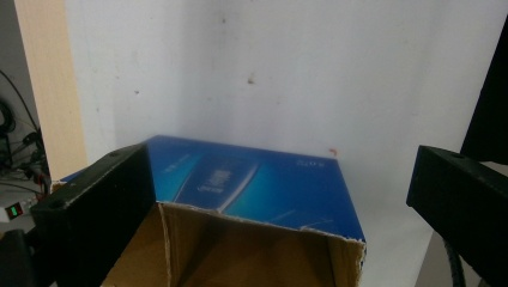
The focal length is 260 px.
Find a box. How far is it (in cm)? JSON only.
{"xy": [284, 242], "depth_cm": 30.6}
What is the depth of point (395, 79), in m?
0.292
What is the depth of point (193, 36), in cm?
31.2
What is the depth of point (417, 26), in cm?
27.3
